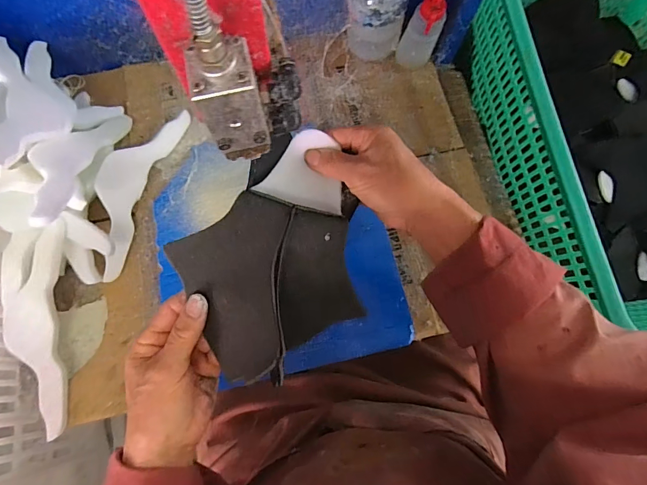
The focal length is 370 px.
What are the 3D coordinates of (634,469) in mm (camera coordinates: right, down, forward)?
(184, 133, 233)

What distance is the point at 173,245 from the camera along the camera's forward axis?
313 mm

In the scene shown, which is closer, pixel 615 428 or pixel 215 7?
pixel 215 7

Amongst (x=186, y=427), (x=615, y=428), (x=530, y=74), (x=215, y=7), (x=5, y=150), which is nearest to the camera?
(x=215, y=7)

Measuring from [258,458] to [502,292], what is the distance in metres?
0.36

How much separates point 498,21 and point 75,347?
0.69m

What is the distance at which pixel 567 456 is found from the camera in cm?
25.4

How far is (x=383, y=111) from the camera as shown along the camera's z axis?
549 millimetres

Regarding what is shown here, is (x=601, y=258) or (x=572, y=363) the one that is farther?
(x=601, y=258)

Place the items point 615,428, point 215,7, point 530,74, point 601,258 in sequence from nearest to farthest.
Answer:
point 215,7 < point 615,428 < point 601,258 < point 530,74

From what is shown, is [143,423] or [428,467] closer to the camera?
[143,423]

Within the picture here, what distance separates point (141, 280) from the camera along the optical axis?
1.547ft

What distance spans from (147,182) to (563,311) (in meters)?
0.49

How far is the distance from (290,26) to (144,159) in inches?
11.54

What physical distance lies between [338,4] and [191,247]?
0.42 meters

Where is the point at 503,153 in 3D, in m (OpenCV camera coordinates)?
(0.258, -0.130, 0.530)

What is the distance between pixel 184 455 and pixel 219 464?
0.23 metres

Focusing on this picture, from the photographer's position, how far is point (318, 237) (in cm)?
32.0

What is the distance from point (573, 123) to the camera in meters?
0.56

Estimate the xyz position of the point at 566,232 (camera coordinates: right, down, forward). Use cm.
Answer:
(28.1, -1.4, 43.4)

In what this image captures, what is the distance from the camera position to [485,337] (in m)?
0.31

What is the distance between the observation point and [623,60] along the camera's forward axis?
0.60 m

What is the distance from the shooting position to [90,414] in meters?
0.44
